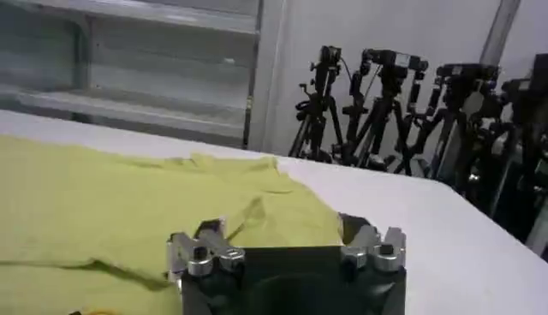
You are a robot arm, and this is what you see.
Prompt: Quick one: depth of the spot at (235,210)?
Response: 33.9 cm

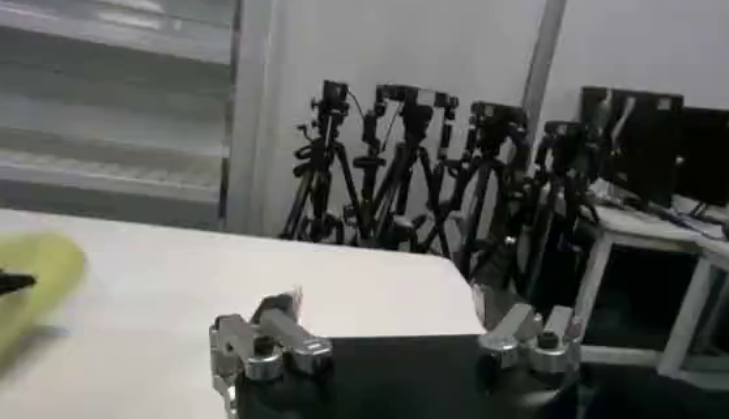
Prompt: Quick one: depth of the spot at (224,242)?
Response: 70.2 cm

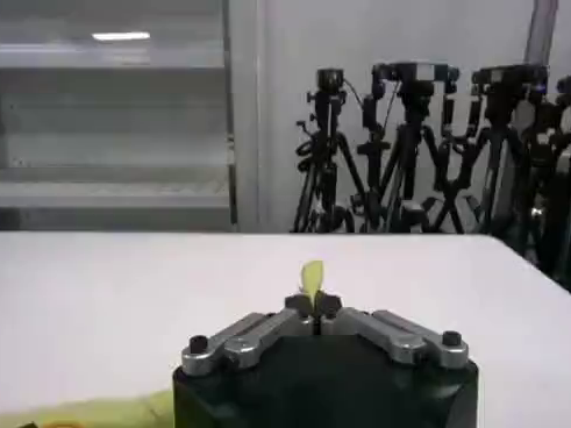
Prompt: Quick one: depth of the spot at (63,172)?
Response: 134.3 cm

